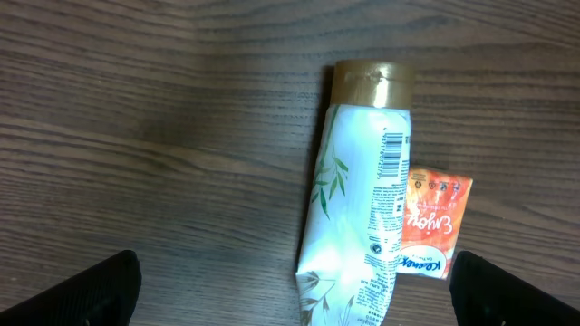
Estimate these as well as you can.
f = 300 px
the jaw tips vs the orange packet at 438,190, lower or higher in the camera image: lower
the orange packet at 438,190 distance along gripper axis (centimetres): 9
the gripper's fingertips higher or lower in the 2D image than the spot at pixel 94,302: higher
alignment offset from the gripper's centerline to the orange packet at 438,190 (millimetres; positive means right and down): (+97, +28)
